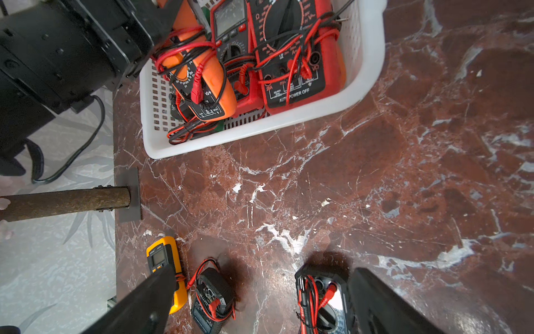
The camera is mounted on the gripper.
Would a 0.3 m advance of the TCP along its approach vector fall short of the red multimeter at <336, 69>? no
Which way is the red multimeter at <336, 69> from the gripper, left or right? right
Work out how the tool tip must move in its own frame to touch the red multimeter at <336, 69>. right: 0.072 m, up: 0.087 m and forward: 0.142 m
